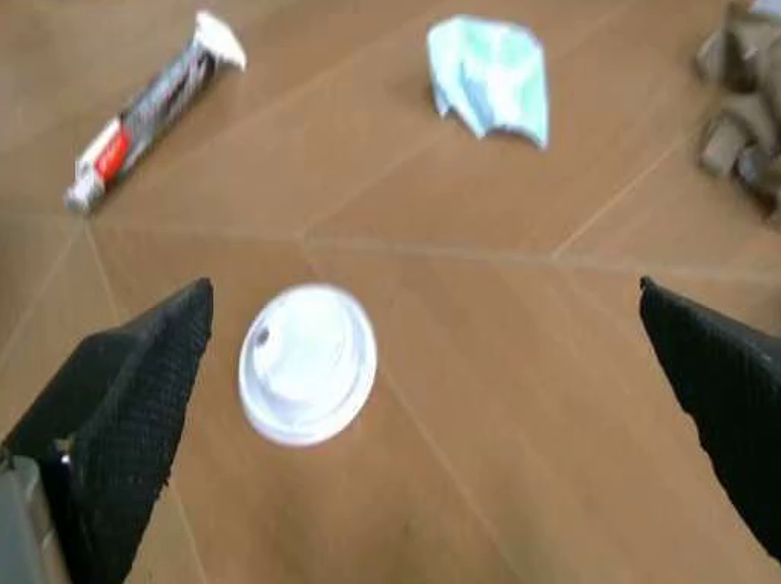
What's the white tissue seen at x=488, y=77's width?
0.109 metres.
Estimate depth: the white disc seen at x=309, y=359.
0.334 metres.
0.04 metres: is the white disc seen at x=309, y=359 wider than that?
Yes.
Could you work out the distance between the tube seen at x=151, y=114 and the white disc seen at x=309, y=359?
0.269 metres.
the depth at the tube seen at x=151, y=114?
0.470 metres.
